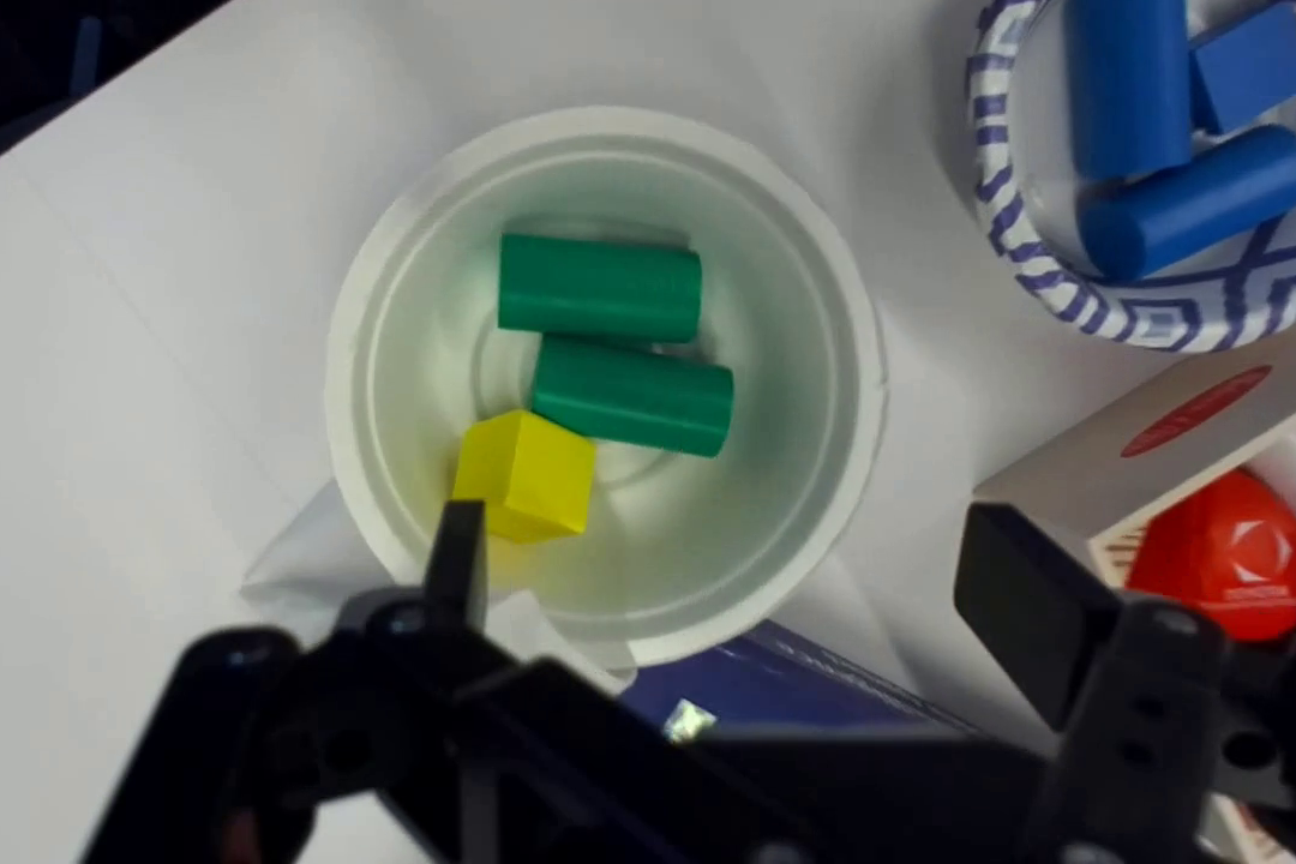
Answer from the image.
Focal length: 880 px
> Could you tell me the width of the yellow block? Answer in a sentence.
Edge to edge, the yellow block spans 43 mm.
> How far is the bowl from where the picture was taken? Answer in a sentence.
The camera sees the bowl at a depth of 266 mm.
> Calculate the distance from the bowl near (783, 294) to the yellow block near (527, 479). Answer in a sentence.
The distance from the bowl to the yellow block is 95 mm.
